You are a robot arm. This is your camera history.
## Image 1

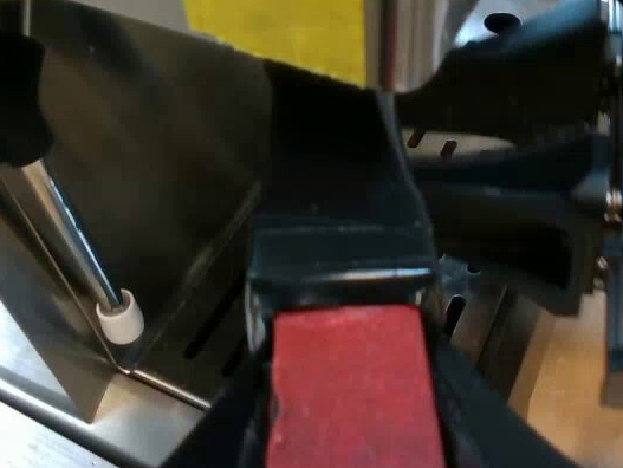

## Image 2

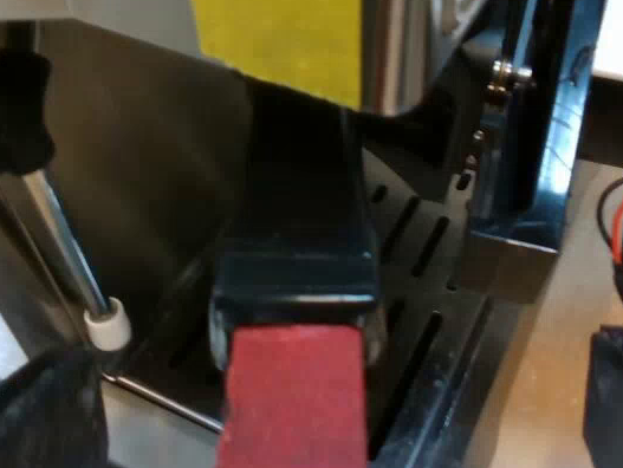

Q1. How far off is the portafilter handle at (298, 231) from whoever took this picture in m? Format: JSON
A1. {"value_m": 0.113}

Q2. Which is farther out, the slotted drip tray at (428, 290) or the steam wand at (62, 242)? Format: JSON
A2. {"value": "slotted drip tray"}

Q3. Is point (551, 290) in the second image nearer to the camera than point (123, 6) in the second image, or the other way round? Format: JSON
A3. {"value": "point (123, 6) in the second image"}

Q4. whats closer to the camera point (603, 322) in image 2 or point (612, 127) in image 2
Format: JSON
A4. {"value": "point (612, 127) in image 2"}

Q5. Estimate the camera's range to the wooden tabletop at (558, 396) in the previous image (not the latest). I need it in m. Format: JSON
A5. {"value_m": 0.297}

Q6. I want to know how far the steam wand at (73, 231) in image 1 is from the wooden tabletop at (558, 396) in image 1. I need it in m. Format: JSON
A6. {"value_m": 0.206}

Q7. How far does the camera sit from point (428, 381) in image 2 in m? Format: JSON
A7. {"value_m": 0.254}

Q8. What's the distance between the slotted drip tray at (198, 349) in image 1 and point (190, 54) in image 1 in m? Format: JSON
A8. {"value_m": 0.101}

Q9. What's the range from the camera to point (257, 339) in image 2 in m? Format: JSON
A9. {"value_m": 0.102}

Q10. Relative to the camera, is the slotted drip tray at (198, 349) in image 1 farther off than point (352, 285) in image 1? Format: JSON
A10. {"value": true}

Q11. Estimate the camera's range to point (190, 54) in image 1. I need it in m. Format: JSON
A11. {"value_m": 0.233}

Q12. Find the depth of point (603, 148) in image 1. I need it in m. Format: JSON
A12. {"value_m": 0.181}

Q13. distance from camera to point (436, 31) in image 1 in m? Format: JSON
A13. {"value_m": 0.080}

